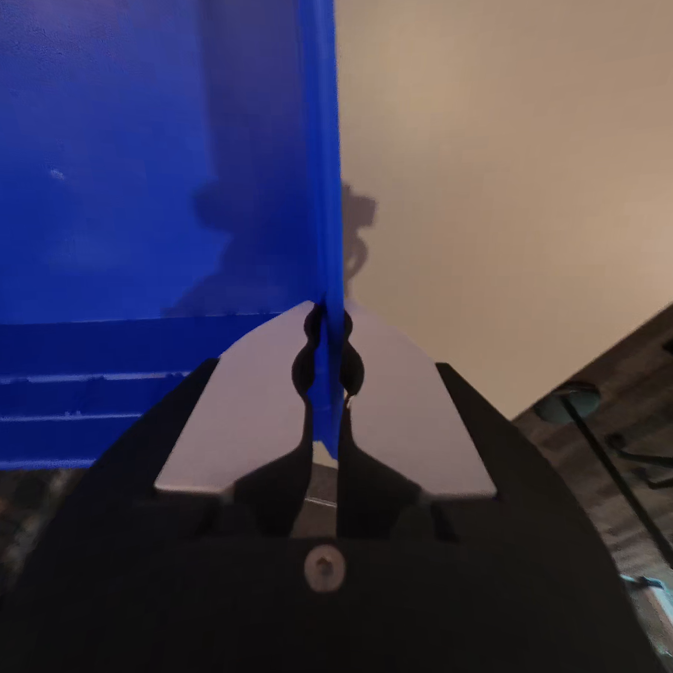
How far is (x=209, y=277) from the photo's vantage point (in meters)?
0.204

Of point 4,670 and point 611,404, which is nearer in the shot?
point 4,670

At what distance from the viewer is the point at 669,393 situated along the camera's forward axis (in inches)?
56.56

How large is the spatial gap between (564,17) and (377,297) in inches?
5.98

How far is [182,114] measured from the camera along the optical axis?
0.155 meters

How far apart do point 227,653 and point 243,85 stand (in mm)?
185

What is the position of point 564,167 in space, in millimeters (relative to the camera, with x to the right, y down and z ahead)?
(117, -87, 178)

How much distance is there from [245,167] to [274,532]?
0.178 metres

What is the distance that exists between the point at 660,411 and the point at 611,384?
33.8 centimetres

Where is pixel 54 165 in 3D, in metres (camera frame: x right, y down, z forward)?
(-0.140, -0.085, 0.165)

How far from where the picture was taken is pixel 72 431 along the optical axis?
17.4 cm

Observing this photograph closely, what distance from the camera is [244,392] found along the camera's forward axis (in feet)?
0.275

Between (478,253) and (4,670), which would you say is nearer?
(4,670)

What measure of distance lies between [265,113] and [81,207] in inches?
4.36

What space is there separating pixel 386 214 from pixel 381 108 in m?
0.051

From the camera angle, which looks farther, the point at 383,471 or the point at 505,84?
the point at 505,84

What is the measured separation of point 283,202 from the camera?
0.583 feet

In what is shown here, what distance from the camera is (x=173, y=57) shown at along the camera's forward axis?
142 millimetres

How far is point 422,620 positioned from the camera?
0.149 ft

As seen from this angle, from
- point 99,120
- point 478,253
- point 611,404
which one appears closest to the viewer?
point 99,120

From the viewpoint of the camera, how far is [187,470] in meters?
0.066

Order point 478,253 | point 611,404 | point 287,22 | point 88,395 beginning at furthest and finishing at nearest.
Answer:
point 611,404
point 478,253
point 88,395
point 287,22

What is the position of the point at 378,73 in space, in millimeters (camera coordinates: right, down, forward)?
(19, -118, 153)
